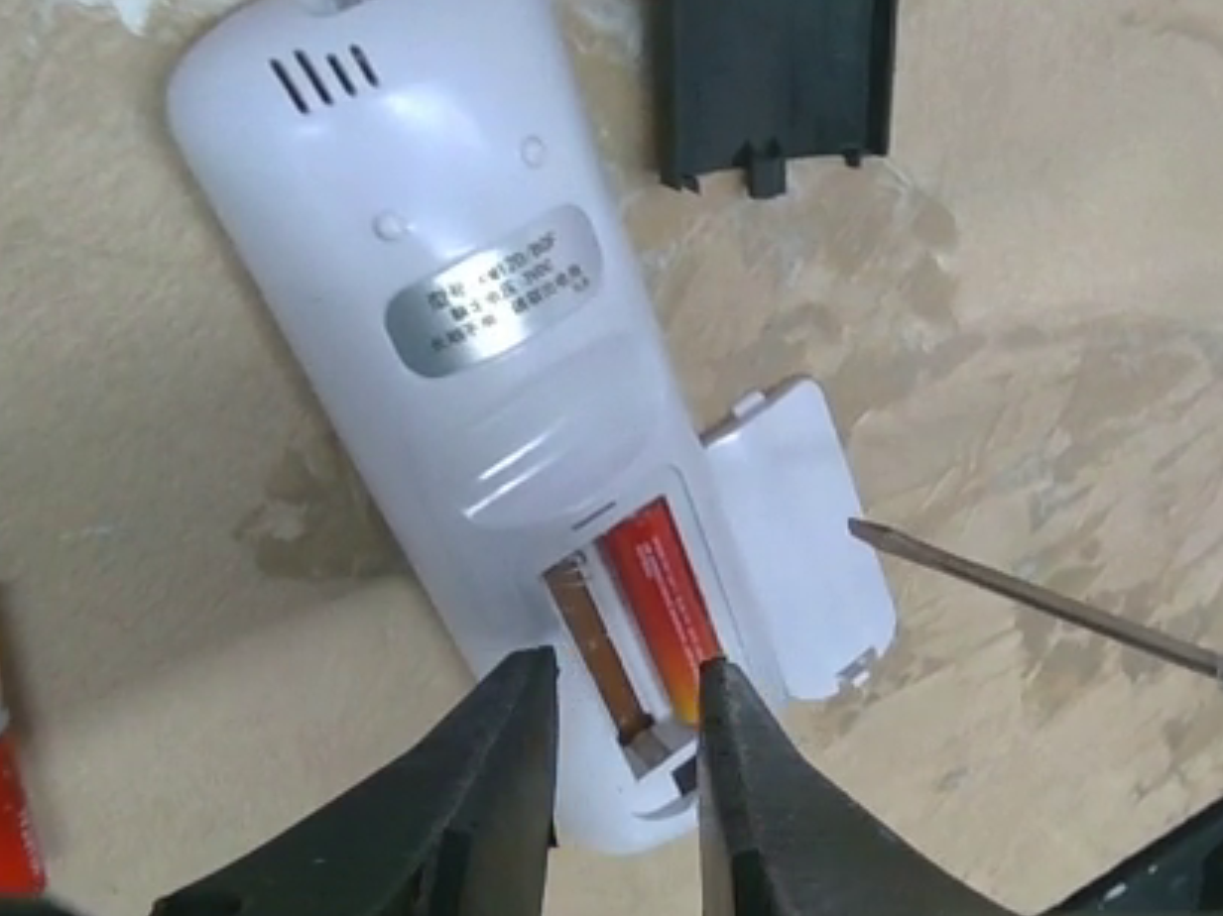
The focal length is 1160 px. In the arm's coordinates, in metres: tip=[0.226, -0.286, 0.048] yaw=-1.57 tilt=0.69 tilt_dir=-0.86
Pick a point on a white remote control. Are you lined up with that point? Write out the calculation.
White remote control: at (447, 334)
Spot straight below the gripper: (564, 626)
Offset right in the image ~ -0.015 m
Offset up in the image ~ 0.044 m
Image right, in the arm's axes = (cos(yaw), sin(yaw)) = (cos(-1.57), sin(-1.57)) = (0.001, -1.000)
Image up, in the arm's axes = (-sin(yaw), cos(yaw)) = (1.000, 0.001)
Move = offset right * image right + offset up * image up = -0.015 * (0.001, -1.000) + 0.044 * (1.000, 0.001) = (0.044, 0.015) m
Goal = tip + move = (0.226, -0.286) + (0.044, 0.015) = (0.270, -0.271) m
Distance to move = sqrt(0.044**2 + 0.015**2) = 0.046 m
Lined up (within 0.02 m)? 0.046 >= 0.02, so no
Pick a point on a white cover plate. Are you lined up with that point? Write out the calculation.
White cover plate: at (795, 548)
Spot straight below the gripper: (564, 626)
Offset right in the image ~ 0.052 m
Offset up in the image ~ -0.008 m, ignoring height (the point only appears above the landing spot because of the viewpoint)
Image right, in the arm's axes = (cos(yaw), sin(yaw)) = (cos(-1.57), sin(-1.57)) = (0.001, -1.000)
Image up, in the arm's axes = (-sin(yaw), cos(yaw)) = (1.000, 0.001)
Move = offset right * image right + offset up * image up = 0.052 * (0.001, -1.000) + (-0.008) * (1.000, 0.001) = (-0.008, -0.052) m
Goal = tip + move = (0.226, -0.286) + (-0.008, -0.052) = (0.218, -0.338) m
Distance to move = sqrt((-0.008)**2 + (-0.052)**2) = 0.053 m
Lined up (within 0.02 m)? 0.053 >= 0.02, so no
